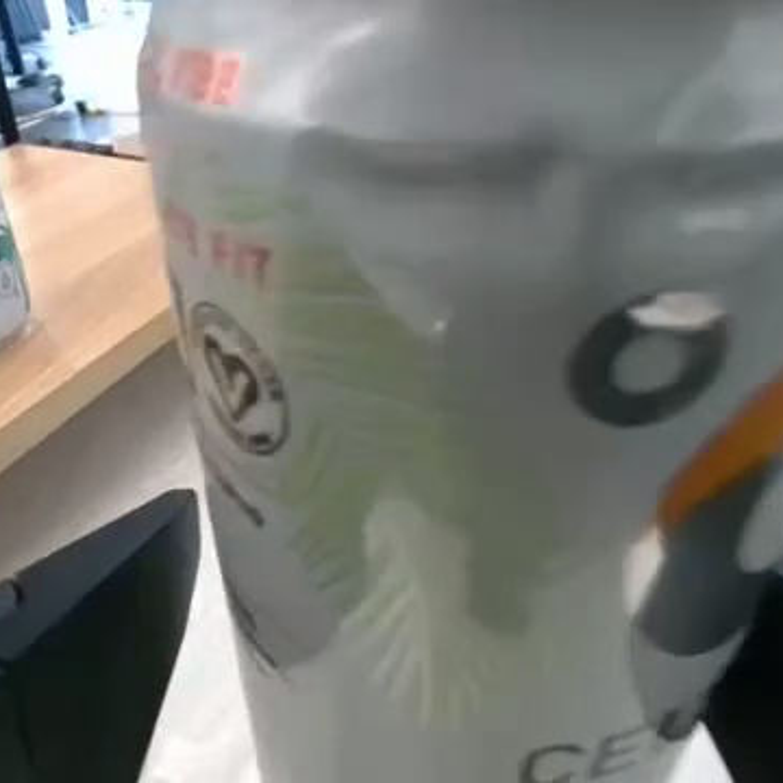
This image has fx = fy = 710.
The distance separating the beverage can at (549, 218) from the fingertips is 0.070 meters.
